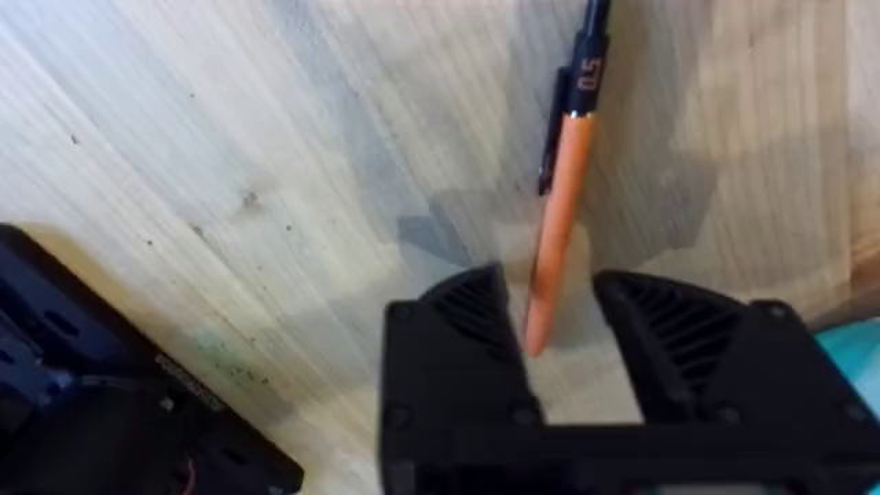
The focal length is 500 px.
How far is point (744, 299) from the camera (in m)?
0.214
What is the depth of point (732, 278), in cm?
20.8
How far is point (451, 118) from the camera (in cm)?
16.9
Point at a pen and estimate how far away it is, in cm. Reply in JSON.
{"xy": [579, 77], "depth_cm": 15.4}
